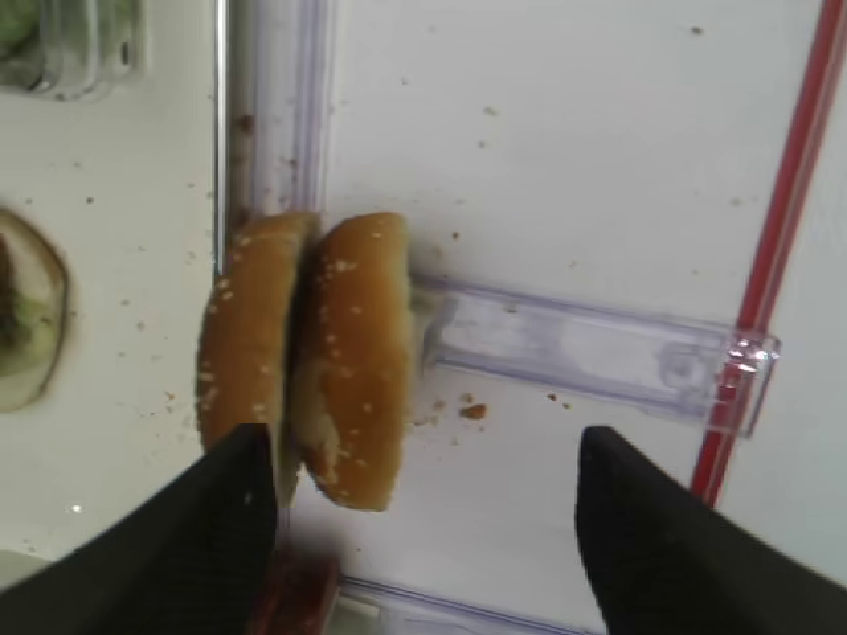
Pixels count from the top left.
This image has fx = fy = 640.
Q: Does moving the red strip at (813, 106) rightward, as the camera sees it, eat into the gap between it and the torn bun at (351, 382)?
A: No.
Q: Which of the torn bun at (351, 382) or the red strip at (813, 106) would come nearer the other if slid leftward in the camera's view?
A: The red strip.
